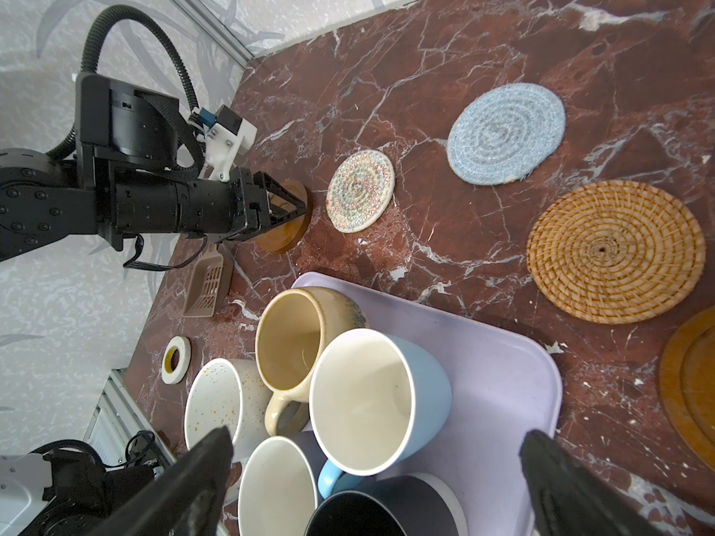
**Question:** i need the depth for the surface at column 61, row 108
In millimetres, please. Format: JSON
**Answer:** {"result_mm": 555}

**Question:** does the surface at column 680, row 350 sit closer to the lens than the surface at column 541, row 428 does
Format: JSON
**Answer:** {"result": true}

**Question:** Quick one: the surface at column 445, row 485 nearer the lens than the surface at column 98, row 298? Format: JSON
**Answer:** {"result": true}

